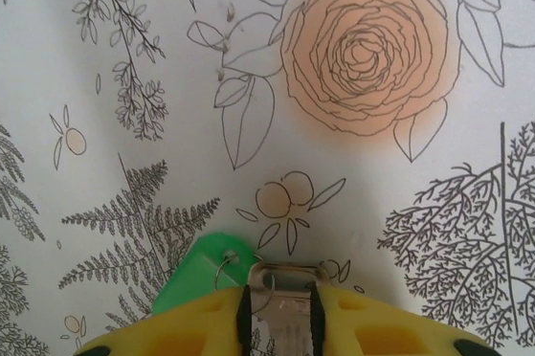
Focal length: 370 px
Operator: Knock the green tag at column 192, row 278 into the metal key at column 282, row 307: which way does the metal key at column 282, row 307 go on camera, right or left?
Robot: right
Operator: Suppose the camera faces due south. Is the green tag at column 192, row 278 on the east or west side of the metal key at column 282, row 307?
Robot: east
